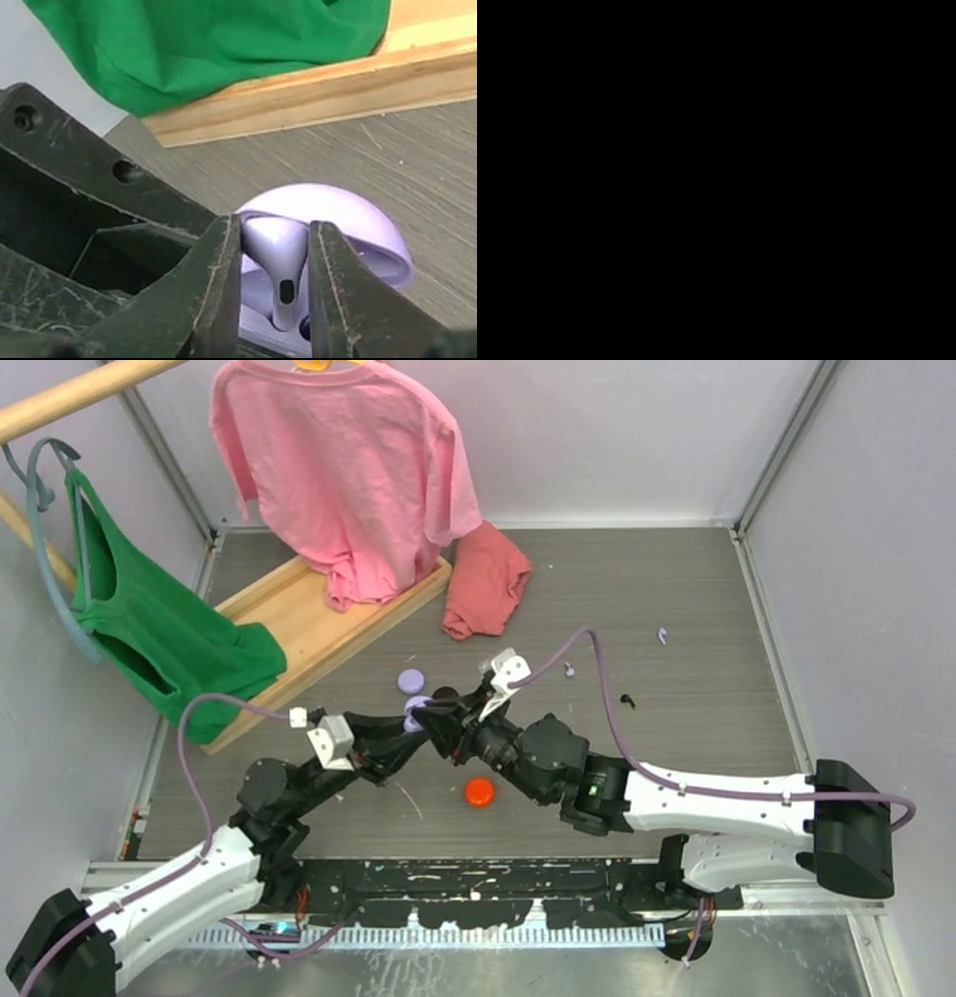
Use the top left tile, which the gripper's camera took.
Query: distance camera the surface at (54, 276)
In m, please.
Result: 0.173
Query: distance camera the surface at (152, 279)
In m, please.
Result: 0.218
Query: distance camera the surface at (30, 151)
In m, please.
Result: 0.183
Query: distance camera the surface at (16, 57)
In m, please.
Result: 0.638
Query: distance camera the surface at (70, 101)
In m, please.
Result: 0.688
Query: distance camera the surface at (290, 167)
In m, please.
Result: 0.527
